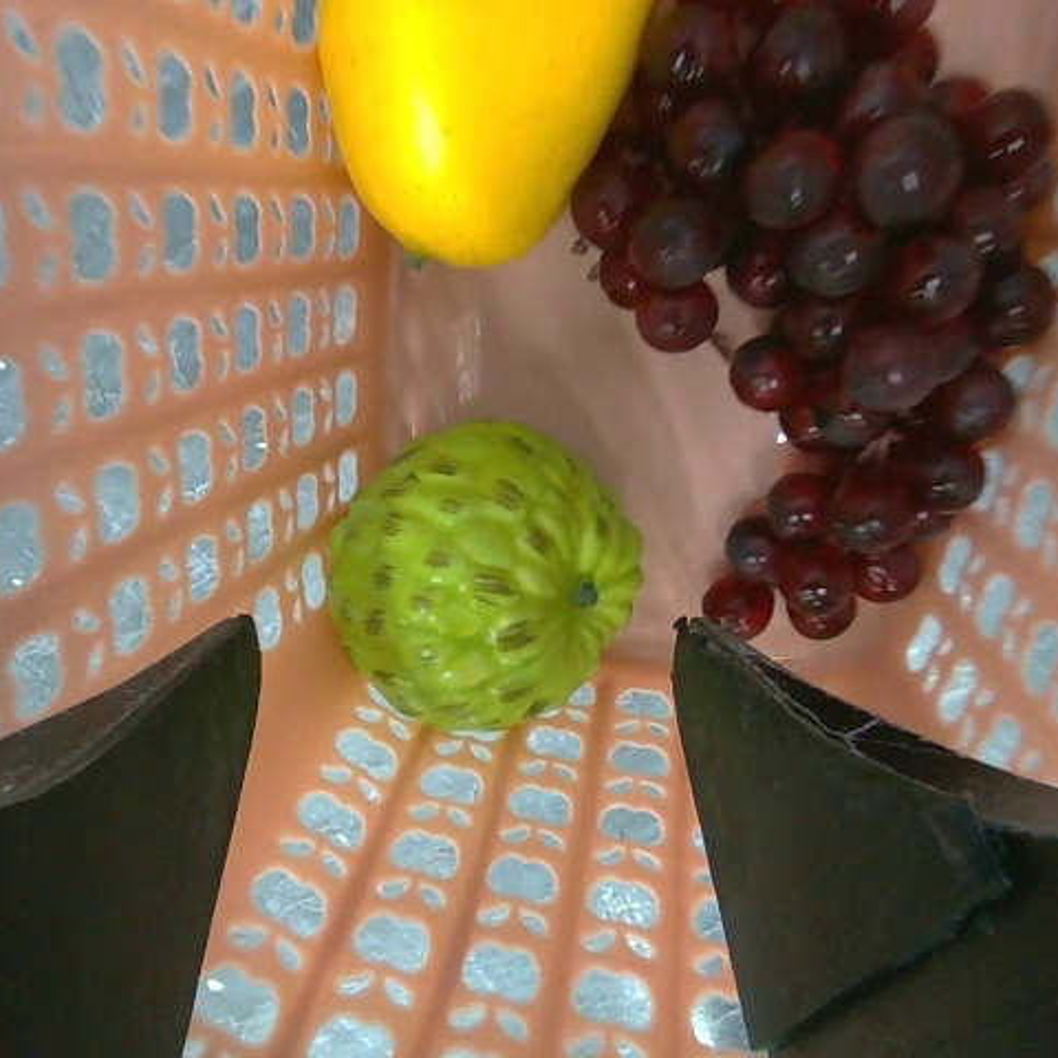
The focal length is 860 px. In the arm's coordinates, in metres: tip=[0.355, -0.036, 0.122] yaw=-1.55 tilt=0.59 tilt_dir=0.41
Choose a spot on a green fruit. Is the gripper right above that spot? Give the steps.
Green fruit: at (486, 578)
Where the gripper would land: (513, 544)
Gap right in the picture ≈ -0.005 m
Gap up in the picture ≈ -0.006 m
Picture right, in the arm's axes = (cos(yaw), sin(yaw)) = (cos(-1.55), sin(-1.55)) = (0.021, -1.000)
Picture up, in the arm's axes = (-sin(yaw), cos(yaw)) = (1.000, 0.021)
Move = gap right · picture right + gap up · picture up = -0.005 · (0.021, -1.000) + (-0.006) · (1.000, 0.021) = (-0.006, 0.005) m
Goal = tip + move = (0.355, -0.036) + (-0.006, 0.005) = (0.349, -0.031) m
Length of the move = √((-0.006)² + 0.005²) = 0.008 m
Lined up (within 0.02 m)? 0.008 < 0.02, so yes
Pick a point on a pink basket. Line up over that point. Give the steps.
Pink basket: at (58, 331)
Where the gripper would land: (513, 544)
Gap right in the picture ≈ -0.060 m
Gap up in the picture ≈ 0.051 m
Picture right, in the arm's axes = (cos(yaw), sin(yaw)) = (cos(-1.55), sin(-1.55)) = (0.021, -1.000)
Picture up, in the arm's axes = (-sin(yaw), cos(yaw)) = (1.000, 0.021)
Move = gap right · picture right + gap up · picture up = -0.060 · (0.021, -1.000) + 0.051 · (1.000, 0.021) = (0.050, 0.061) m
Goal = tip + move = (0.355, -0.036) + (0.050, 0.061) = (0.405, 0.025) m
Length of the move = √(0.050² + 0.061²) = 0.079 m
Lined up before the move (within 0.02 m)? 0.079 ≥ 0.02, so no
